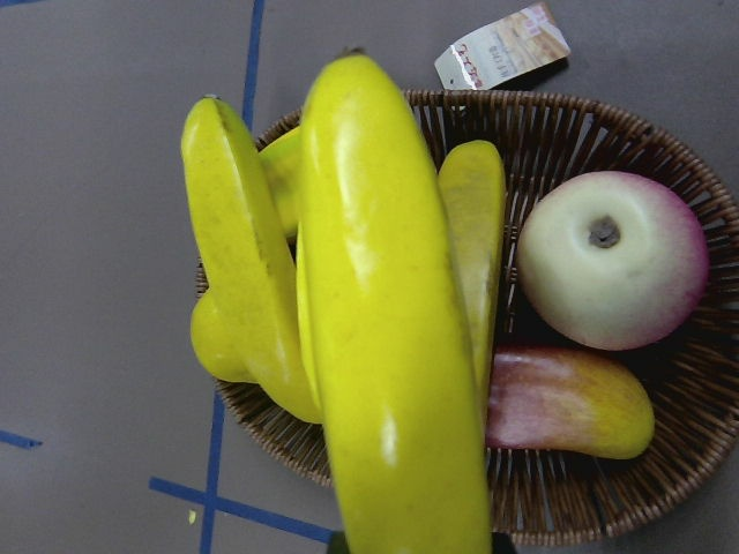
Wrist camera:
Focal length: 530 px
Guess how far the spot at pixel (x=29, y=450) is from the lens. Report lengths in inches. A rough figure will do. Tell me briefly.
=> Along the camera's viewing axis, the spot at pixel (x=29, y=450) is 18 inches out.
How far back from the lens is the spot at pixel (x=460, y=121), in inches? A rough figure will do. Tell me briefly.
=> Seen from the camera, the spot at pixel (x=460, y=121) lies at a depth of 12 inches.
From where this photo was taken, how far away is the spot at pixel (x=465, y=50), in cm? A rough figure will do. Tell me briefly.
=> In this image, the depth of the spot at pixel (x=465, y=50) is roughly 32 centimeters.
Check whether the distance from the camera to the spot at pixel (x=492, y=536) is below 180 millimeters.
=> yes
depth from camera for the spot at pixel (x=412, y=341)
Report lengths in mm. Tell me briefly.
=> In this image, the depth of the spot at pixel (x=412, y=341) is roughly 122 millimeters.
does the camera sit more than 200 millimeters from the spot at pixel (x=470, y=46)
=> yes
